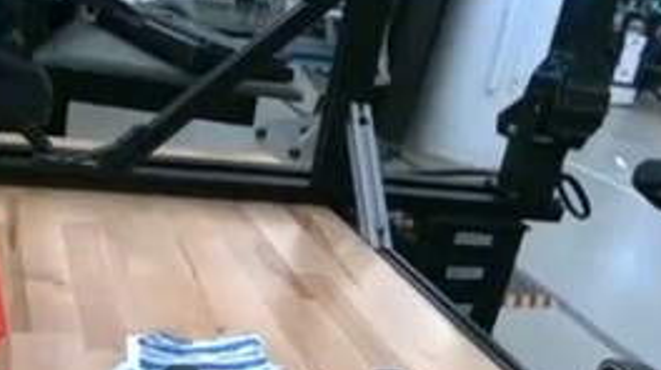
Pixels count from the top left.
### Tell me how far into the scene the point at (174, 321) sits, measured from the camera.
Approximately 52.1 cm.

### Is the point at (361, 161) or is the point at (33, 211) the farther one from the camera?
The point at (361, 161).

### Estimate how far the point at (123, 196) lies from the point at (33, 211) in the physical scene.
Approximately 9.2 cm.

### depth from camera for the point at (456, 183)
Approximately 85.1 cm.

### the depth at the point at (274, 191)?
Approximately 78.0 cm.

